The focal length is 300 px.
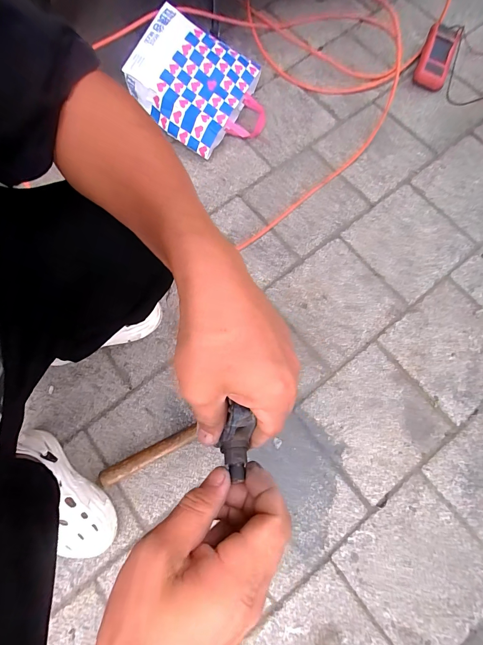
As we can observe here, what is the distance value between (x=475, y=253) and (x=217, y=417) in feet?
2.67

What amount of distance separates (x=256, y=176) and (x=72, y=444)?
0.79 metres

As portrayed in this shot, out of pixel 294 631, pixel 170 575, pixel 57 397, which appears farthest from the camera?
pixel 57 397

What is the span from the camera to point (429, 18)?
1.05 metres

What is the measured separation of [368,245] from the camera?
0.74 meters

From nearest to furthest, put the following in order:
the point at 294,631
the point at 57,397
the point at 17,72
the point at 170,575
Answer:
the point at 170,575
the point at 17,72
the point at 294,631
the point at 57,397

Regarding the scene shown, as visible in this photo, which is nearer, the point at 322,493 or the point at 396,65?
the point at 322,493

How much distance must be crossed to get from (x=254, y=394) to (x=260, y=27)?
126.9cm

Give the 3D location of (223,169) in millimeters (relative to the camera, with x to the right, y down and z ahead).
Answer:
(-49, -415, 805)

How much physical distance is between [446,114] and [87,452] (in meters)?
1.31

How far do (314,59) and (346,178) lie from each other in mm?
412

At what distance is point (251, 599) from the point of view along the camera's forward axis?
169 mm

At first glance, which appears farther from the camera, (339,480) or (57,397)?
(57,397)

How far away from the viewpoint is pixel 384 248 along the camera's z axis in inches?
29.06

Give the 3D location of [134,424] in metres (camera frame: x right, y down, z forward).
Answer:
(-0.234, 0.224, 0.648)

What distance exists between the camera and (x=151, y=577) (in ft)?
0.56

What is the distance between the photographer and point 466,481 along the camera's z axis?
58.8 centimetres

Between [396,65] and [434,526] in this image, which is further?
[396,65]

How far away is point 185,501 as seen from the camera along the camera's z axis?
0.21 metres

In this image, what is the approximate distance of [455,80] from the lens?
2.879 feet

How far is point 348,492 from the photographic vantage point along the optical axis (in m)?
0.60

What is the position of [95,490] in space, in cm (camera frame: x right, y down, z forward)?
(-29.4, 33.8, 59.9)

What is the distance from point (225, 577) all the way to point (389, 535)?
571 mm
